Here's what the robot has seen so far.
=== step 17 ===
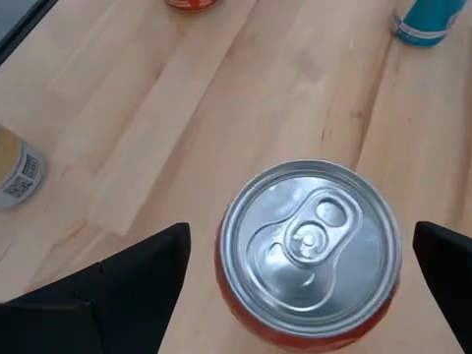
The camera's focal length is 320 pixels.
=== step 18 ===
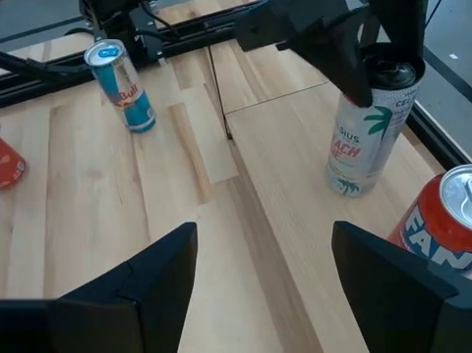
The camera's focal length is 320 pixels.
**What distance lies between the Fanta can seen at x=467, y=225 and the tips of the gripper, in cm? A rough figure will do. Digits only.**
16

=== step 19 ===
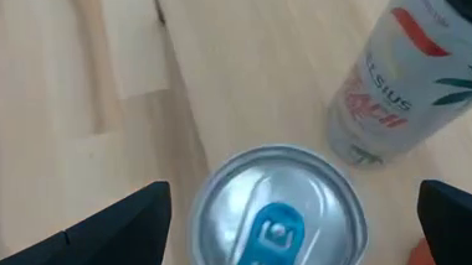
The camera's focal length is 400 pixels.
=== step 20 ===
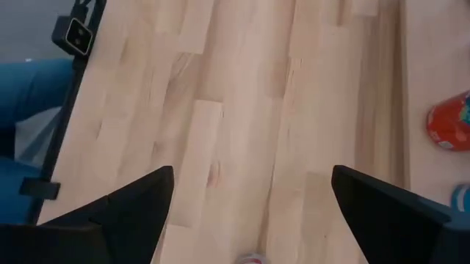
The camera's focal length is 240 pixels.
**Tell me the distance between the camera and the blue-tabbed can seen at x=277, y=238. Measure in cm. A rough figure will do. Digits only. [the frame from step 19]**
12

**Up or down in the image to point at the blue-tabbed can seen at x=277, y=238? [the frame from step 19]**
down

